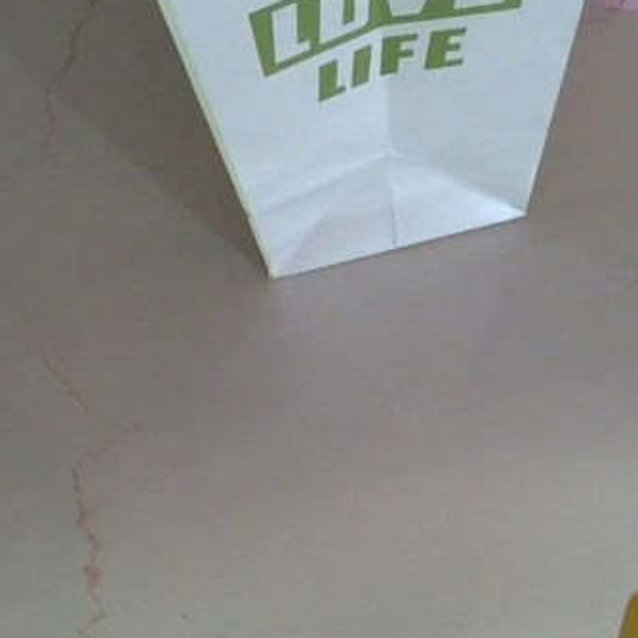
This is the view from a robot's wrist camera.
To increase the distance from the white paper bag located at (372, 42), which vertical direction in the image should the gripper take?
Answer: down
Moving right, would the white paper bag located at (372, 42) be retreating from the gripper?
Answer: yes
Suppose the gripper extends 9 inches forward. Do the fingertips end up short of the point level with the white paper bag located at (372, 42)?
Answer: no
